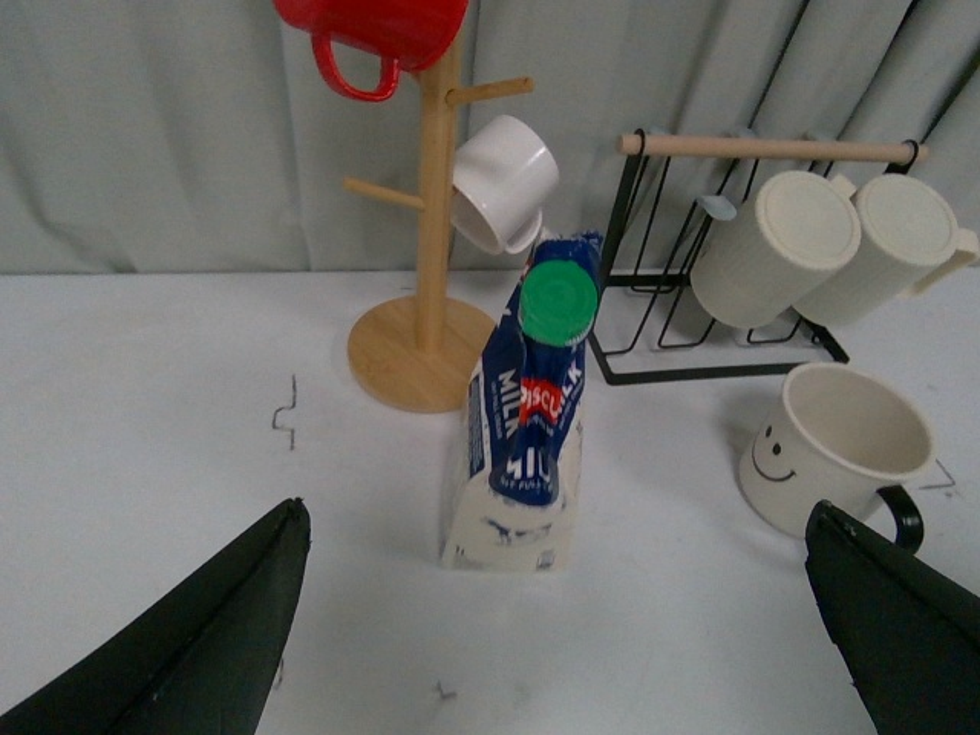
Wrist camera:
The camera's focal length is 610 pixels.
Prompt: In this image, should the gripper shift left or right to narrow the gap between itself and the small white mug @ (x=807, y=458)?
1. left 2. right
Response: 2.

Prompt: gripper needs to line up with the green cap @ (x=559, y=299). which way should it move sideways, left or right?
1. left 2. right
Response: 2.

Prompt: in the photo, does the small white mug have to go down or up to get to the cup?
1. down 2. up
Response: 2.

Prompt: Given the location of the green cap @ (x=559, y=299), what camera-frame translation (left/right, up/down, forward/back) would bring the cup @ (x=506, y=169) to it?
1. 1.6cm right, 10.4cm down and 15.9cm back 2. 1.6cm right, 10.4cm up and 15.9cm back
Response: 1.

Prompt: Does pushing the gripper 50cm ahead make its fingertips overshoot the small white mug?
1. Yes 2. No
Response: 1.

